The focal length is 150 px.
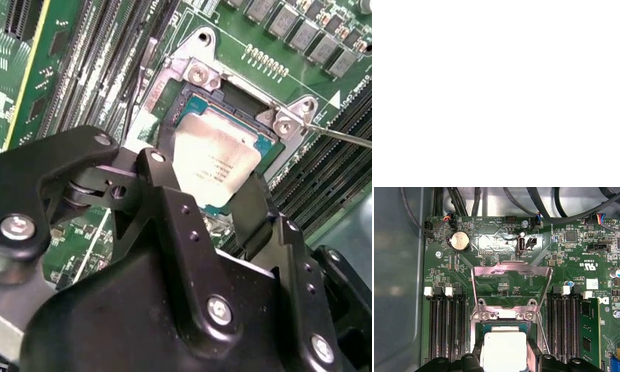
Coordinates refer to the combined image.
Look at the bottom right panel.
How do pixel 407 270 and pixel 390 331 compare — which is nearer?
pixel 390 331

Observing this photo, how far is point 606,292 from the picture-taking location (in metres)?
0.166

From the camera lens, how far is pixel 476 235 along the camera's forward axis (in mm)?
169

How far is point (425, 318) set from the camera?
160 millimetres

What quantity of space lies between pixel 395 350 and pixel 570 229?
20.8 centimetres

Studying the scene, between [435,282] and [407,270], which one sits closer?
[407,270]

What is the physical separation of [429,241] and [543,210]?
0.123 m

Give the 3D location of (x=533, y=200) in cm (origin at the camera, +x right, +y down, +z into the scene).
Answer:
(3.2, -6.9, 12.9)

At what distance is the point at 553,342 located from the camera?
0.525 ft

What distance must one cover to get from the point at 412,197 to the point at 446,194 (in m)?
0.054

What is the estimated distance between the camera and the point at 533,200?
128 millimetres

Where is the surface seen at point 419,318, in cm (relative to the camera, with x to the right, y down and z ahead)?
(-8.1, 3.8, 15.8)

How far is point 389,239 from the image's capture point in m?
0.116

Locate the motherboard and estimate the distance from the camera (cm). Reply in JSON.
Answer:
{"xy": [488, 245], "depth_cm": 16.9}

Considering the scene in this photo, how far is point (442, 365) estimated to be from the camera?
0.299 feet

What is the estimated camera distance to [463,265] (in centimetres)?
16.7

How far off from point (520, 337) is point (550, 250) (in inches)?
3.87

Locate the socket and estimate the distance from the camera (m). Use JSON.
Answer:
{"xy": [503, 316], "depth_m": 0.158}

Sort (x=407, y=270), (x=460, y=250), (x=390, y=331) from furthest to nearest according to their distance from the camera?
1. (x=460, y=250)
2. (x=407, y=270)
3. (x=390, y=331)
